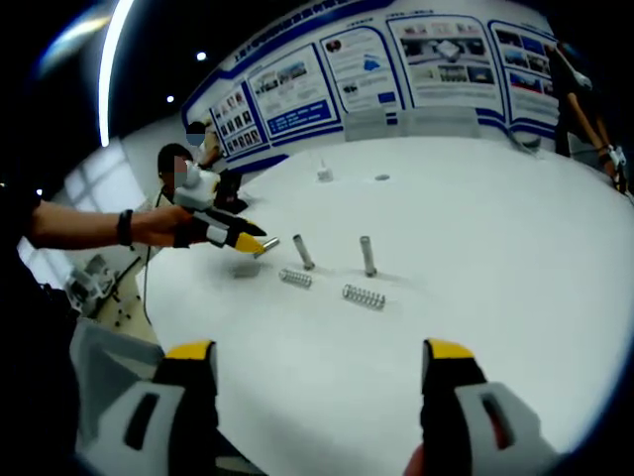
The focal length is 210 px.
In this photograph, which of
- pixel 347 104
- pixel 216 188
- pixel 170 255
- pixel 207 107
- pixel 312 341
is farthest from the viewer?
pixel 207 107

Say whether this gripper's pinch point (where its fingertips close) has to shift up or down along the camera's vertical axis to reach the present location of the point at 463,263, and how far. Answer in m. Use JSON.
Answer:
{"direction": "up", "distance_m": 0.039}

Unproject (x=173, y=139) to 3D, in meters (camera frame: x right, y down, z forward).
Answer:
(-3.247, -2.354, 3.310)

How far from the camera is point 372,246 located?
30.9cm

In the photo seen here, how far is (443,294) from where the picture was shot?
205 mm

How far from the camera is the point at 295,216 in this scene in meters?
0.470

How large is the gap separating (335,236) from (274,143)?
284.4cm

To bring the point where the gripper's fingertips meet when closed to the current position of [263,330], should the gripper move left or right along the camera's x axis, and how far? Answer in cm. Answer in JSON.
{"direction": "left", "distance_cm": 7.7}

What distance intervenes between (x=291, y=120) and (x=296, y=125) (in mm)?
99

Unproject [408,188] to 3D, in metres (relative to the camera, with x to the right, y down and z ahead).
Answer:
(0.197, -0.127, 0.426)

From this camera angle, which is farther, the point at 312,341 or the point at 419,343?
the point at 312,341

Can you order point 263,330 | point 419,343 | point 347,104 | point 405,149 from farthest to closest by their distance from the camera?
point 347,104 > point 405,149 > point 263,330 > point 419,343

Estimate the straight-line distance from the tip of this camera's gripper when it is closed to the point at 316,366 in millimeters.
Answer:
85

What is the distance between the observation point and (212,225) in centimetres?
29.4

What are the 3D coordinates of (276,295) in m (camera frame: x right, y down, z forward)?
(-0.062, 0.070, 0.286)

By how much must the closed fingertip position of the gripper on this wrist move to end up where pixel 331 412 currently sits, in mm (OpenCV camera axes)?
(6, 87, 17)

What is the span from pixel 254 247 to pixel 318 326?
0.170 m

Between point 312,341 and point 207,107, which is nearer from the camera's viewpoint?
point 312,341

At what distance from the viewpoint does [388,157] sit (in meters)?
0.654

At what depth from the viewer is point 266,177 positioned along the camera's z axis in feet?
2.964

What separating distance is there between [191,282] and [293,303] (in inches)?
10.56

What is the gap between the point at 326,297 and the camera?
10.14 inches

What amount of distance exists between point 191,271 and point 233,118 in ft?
10.825

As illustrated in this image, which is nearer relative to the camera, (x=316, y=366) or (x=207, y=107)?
(x=316, y=366)

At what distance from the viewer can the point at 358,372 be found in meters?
0.169

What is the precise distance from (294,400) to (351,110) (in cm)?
239.6

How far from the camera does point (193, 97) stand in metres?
2.748
